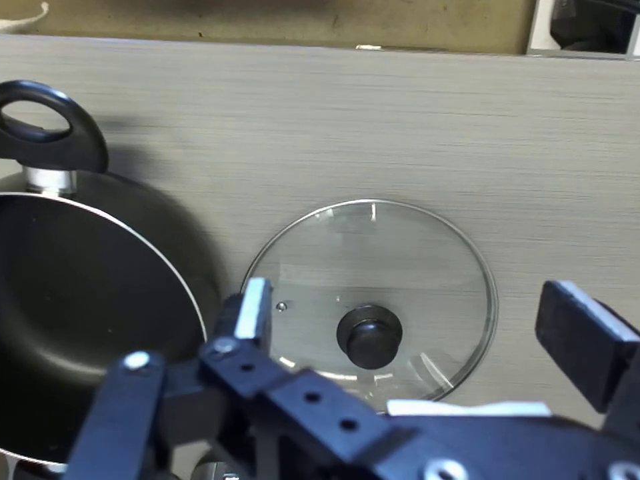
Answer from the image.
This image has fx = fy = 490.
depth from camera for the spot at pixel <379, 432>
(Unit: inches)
3.2in.
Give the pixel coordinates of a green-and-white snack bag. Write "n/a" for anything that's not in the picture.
n/a
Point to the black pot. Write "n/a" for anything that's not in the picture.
<37, 301>
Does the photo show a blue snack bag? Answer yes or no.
No.
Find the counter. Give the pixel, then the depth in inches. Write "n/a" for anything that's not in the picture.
<417, 126>, 16.1in
